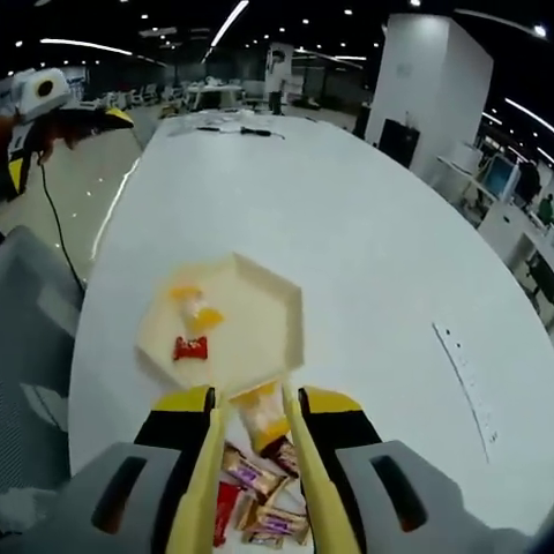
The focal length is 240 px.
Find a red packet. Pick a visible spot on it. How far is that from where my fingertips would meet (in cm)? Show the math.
Where the fingertips would meet: pixel (278, 381), depth ≈ 12.8 cm
Red packet: pixel (191, 347), depth ≈ 27.7 cm
Forward = object depth - fingertip depth = 27.7 - 12.8 = 14.9 cm
Right of the fingertips ≈ -9.2 cm
Down from the fingertips ≈ 2.4 cm
Straight-line distance = √(forward² + right² + down²) = √(14.9² + (-9.2)² + 2.4²) = 17.7 cm
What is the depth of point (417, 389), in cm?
27.2
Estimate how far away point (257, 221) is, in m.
0.49
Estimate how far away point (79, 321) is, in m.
0.30
